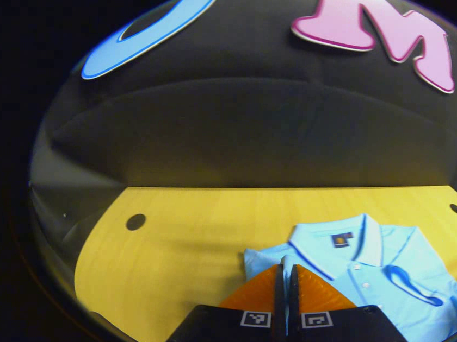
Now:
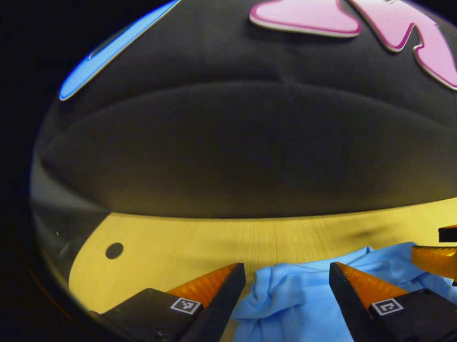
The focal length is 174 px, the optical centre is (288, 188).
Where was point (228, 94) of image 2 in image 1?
[268, 86]
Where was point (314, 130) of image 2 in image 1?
[329, 118]
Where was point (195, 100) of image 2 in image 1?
[239, 87]
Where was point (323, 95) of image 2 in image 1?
[339, 93]
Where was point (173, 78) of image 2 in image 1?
[222, 67]
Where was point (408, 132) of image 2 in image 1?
[402, 126]
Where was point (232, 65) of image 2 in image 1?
[273, 64]
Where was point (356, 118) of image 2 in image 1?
[362, 112]
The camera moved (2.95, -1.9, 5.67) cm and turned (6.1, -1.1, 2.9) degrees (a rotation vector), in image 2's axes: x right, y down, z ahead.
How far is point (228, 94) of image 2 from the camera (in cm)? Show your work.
Same point in image 1: (268, 86)
Lens distortion: too large to triangulate
Depth by eye ≈ 13.7 cm
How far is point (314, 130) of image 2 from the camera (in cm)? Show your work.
Same point in image 1: (329, 118)
Lens distortion: too large to triangulate
Depth by eye ≈ 18.1 cm
